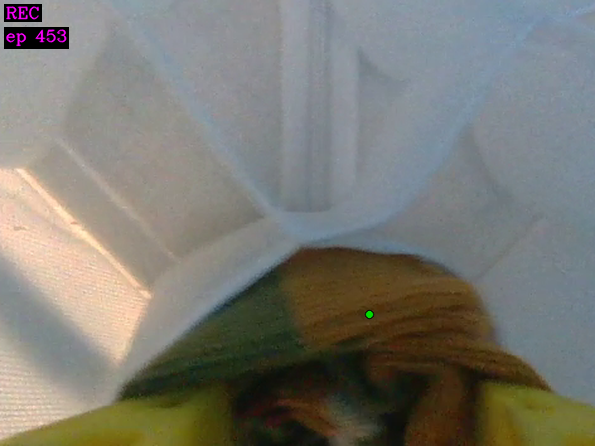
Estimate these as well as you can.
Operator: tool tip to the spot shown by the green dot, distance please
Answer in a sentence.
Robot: I'd put it at 19 mm.
